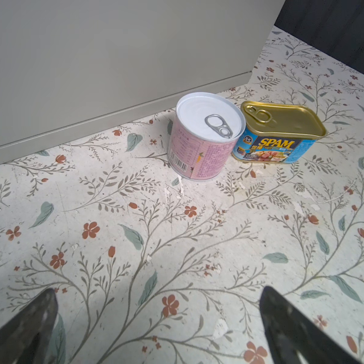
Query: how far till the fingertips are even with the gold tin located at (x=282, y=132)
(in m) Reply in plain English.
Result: 0.171 m in the pointing direction.
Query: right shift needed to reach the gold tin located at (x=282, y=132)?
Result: Yes.
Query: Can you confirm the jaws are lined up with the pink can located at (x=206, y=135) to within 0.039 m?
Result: No.
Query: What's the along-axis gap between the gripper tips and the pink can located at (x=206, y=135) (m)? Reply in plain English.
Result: About 0.136 m, forward only.
